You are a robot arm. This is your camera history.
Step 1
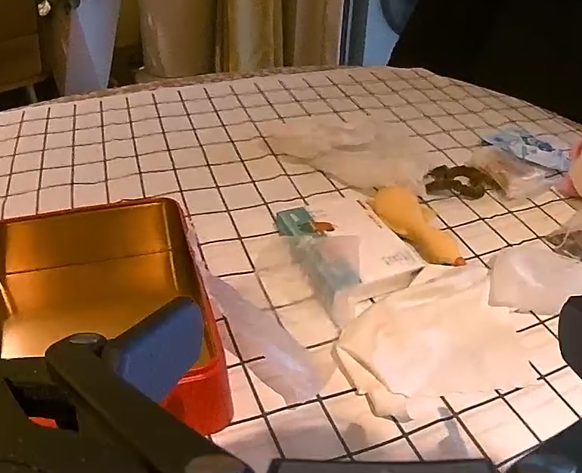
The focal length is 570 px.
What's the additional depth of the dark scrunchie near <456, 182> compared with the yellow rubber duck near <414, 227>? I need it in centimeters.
7.4
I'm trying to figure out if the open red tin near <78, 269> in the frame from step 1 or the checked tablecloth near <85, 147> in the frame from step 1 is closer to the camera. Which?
open red tin
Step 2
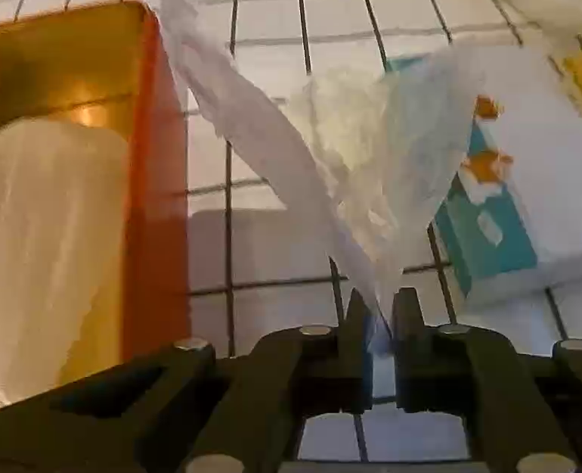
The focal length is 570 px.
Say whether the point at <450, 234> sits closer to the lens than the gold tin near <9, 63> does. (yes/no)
Yes
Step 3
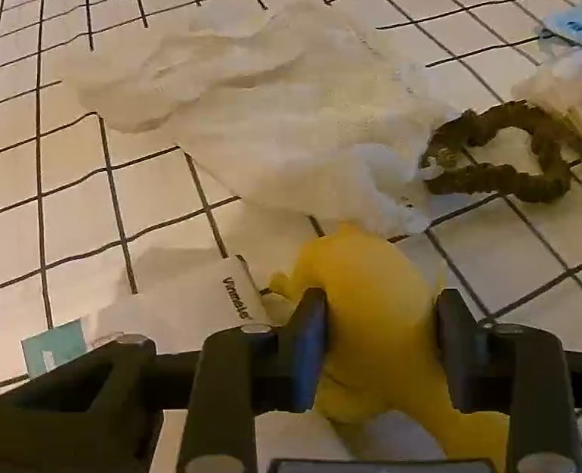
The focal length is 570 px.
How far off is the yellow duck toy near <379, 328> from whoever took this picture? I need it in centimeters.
13.6
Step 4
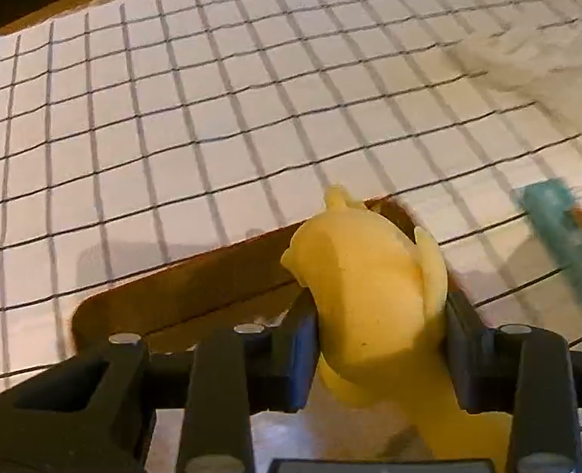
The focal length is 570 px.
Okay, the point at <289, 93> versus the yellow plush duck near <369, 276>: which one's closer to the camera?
yellow plush duck near <369, 276>
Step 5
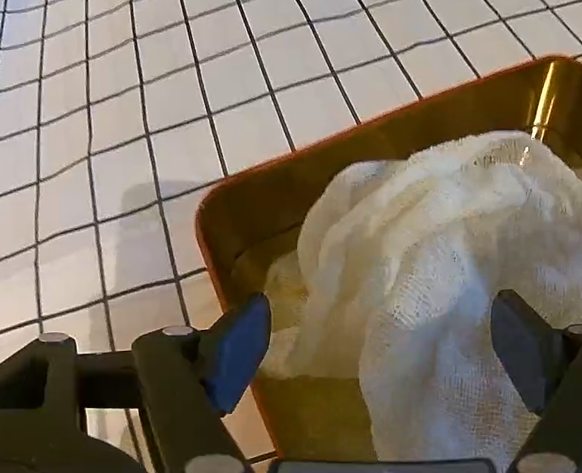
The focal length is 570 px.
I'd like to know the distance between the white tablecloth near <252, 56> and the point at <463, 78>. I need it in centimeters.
13.0
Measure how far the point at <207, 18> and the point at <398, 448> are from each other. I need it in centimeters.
31.2
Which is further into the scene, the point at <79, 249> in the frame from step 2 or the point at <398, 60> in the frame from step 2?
point at <398, 60> in the frame from step 2
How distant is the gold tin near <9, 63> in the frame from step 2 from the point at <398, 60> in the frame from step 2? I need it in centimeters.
18.5
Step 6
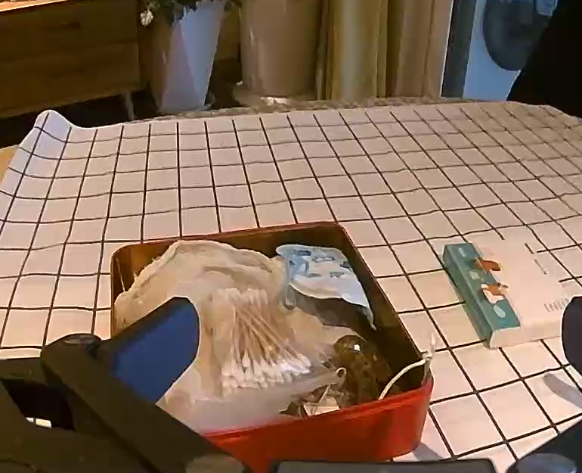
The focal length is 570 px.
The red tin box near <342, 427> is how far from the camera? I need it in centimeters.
29.6
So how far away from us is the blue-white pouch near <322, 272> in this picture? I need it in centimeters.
38.7
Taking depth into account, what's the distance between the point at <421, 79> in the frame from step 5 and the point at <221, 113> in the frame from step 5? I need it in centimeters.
11.6
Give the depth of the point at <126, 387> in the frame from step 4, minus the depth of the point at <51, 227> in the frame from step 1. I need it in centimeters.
-34.6
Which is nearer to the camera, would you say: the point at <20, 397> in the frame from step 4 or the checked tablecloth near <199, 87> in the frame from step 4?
point at <20, 397> in the frame from step 4
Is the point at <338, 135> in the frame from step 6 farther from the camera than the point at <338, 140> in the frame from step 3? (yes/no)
Yes
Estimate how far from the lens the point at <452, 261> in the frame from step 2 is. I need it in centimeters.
18.9
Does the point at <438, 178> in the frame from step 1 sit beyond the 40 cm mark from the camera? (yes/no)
Yes
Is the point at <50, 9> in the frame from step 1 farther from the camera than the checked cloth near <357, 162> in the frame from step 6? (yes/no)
Yes
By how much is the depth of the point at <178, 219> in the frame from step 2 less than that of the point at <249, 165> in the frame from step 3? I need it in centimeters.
4.0
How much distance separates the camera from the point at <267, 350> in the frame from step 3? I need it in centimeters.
10.8
